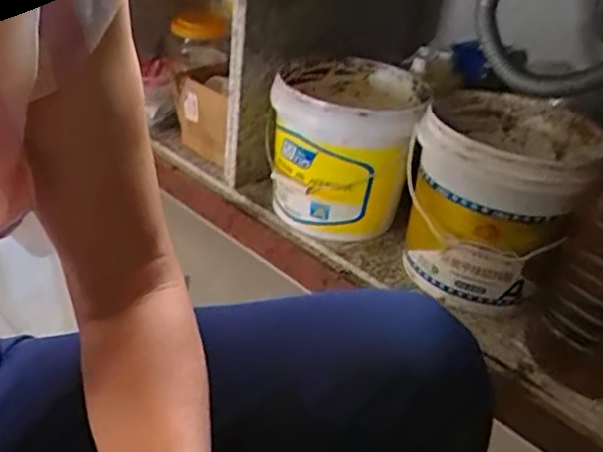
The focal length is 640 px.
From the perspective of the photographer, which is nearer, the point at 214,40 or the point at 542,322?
the point at 542,322

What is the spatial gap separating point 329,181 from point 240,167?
0.26 m

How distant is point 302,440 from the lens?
0.42m

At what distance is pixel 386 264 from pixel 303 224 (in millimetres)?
158

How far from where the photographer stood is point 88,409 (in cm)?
35.5

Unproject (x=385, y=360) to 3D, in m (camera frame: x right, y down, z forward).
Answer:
(0.051, 0.083, 0.389)

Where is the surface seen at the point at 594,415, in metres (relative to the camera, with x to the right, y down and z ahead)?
(0.375, 0.243, 0.815)

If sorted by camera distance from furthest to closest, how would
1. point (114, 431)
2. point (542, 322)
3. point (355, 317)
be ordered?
point (542, 322), point (355, 317), point (114, 431)

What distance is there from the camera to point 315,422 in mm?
413

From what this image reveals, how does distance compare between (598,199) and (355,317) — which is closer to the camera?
(355,317)

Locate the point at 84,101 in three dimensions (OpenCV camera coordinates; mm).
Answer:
(-94, -54, 276)

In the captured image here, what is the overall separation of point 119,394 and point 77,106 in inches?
6.19

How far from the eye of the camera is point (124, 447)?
1.095 feet

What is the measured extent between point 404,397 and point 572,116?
765 millimetres

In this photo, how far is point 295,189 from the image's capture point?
1061 mm

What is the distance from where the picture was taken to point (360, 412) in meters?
0.40

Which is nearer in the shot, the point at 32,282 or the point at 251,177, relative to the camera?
the point at 32,282

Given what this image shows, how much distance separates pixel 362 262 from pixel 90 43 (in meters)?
0.81

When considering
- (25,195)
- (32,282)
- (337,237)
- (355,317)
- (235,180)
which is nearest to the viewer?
(25,195)

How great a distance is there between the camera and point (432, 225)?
35.28 inches

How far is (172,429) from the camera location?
0.32 meters

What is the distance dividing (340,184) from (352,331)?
2.066 feet

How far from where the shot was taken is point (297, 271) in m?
1.09
